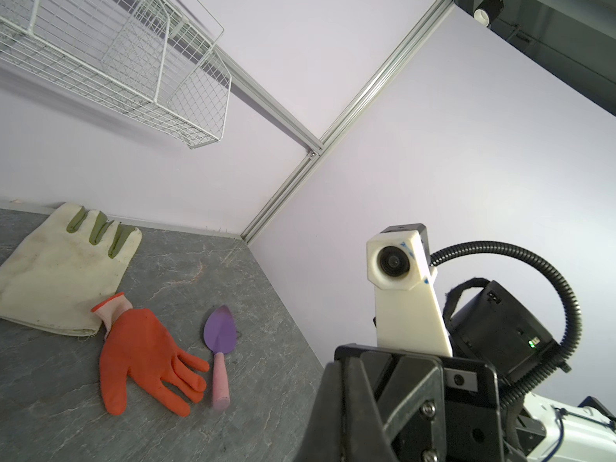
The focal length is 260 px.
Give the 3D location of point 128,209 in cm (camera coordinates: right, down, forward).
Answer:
(-39.6, -4.6, 63.8)

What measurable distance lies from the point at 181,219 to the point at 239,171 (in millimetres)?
193

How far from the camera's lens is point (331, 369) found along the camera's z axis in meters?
0.09

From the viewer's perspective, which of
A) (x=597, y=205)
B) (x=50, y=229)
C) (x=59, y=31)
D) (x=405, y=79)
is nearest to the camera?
(x=59, y=31)

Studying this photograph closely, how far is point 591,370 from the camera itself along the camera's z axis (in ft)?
1.69

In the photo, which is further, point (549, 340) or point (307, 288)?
point (307, 288)

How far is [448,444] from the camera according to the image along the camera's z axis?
0.480 feet

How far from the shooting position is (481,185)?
0.65 m

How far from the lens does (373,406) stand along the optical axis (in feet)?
0.23

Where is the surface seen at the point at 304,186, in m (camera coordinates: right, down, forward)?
(-0.008, -0.142, 0.896)

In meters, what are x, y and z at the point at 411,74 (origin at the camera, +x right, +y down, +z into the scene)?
(0.320, -0.448, 0.767)

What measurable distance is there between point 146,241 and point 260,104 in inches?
14.91

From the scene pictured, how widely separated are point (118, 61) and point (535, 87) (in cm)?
90.1

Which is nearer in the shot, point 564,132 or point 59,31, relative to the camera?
point 59,31

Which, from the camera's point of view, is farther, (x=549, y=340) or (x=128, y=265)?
(x=128, y=265)

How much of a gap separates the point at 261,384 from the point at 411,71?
882mm

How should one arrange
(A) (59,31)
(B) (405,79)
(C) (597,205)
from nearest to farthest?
(A) (59,31) < (C) (597,205) < (B) (405,79)

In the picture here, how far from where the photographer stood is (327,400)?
7.3 cm

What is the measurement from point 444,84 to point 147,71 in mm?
725

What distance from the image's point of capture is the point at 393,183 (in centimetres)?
75.8

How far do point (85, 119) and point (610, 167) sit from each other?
1.07 meters

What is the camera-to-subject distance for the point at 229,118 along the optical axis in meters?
0.63

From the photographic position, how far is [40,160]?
48.9 centimetres
